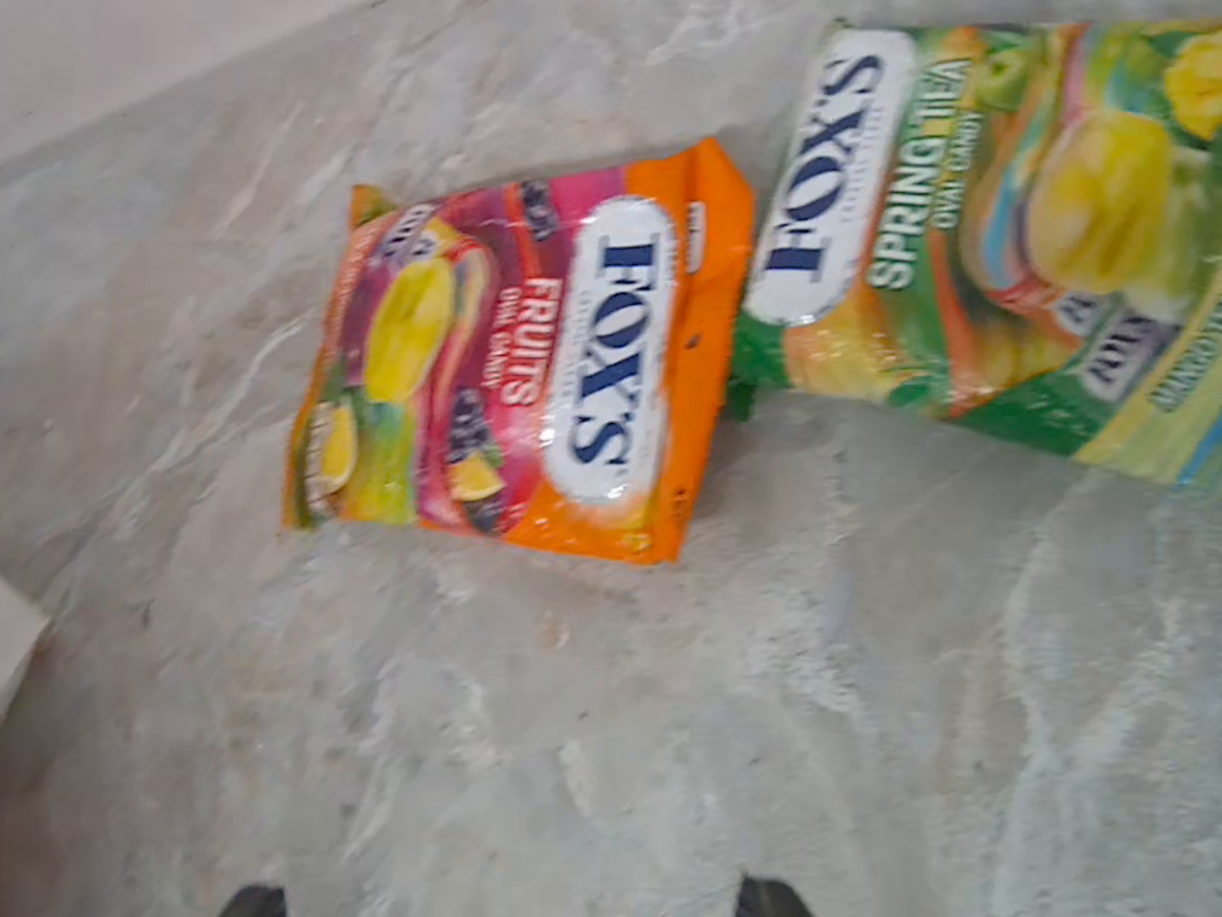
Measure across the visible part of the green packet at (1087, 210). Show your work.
Actual size ≈ 11.8 cm
Edge pixels: (1043, 449), (1123, 25)
Apparent size = sqrt((1123 - 1043)^2 + (449 - 25)^2) = 431 px
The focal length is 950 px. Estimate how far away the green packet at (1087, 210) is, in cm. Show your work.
Depth = focal length * actual size / apparent size = 950 * 11.8 / 431 = 26.0 cm
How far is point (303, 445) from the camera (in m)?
0.349
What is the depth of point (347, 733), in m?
0.323
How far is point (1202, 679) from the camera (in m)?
0.230
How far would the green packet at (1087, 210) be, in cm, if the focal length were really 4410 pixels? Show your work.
Depth = focal length * actual size / apparent size = 4410 * 11.8 / 431 = 120.7 cm
